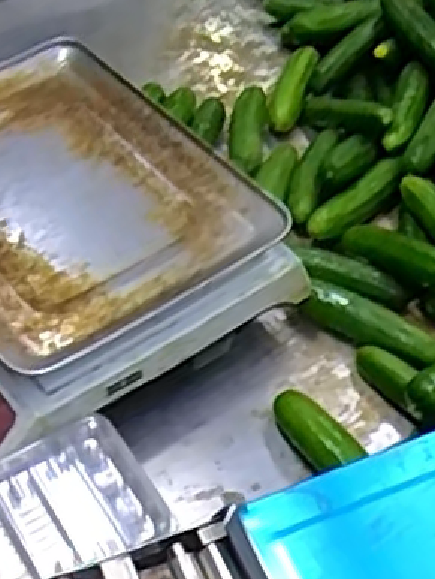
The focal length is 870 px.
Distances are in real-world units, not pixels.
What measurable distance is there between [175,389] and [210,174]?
171mm

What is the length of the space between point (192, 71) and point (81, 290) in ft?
1.427

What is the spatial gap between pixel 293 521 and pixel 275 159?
0.452 meters

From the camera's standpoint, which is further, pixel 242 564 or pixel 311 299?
pixel 311 299

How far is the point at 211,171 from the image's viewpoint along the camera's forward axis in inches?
27.10

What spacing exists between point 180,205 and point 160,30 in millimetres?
434

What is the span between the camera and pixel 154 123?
2.367 feet

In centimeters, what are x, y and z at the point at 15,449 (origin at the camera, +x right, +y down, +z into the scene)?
(-13.5, 10.7, 56.7)

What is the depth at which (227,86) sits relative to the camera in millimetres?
936

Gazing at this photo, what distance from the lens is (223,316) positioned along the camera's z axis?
64.2 cm

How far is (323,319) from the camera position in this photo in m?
0.710

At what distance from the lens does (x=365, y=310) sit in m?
0.708

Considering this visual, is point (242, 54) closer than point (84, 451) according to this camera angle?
No

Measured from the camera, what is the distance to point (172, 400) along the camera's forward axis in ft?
2.230

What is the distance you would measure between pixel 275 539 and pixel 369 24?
614 millimetres

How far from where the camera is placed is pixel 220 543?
42.5 cm

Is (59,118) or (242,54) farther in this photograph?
(242,54)

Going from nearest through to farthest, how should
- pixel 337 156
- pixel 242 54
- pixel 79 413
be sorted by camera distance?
pixel 79 413, pixel 337 156, pixel 242 54

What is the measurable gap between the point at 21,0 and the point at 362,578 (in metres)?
0.908

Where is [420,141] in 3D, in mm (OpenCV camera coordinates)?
(178, -130, 814)

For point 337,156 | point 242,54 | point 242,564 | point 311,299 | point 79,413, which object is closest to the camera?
point 242,564

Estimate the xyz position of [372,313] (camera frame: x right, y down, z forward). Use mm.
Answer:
(121, 20, 709)

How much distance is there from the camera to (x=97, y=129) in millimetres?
734
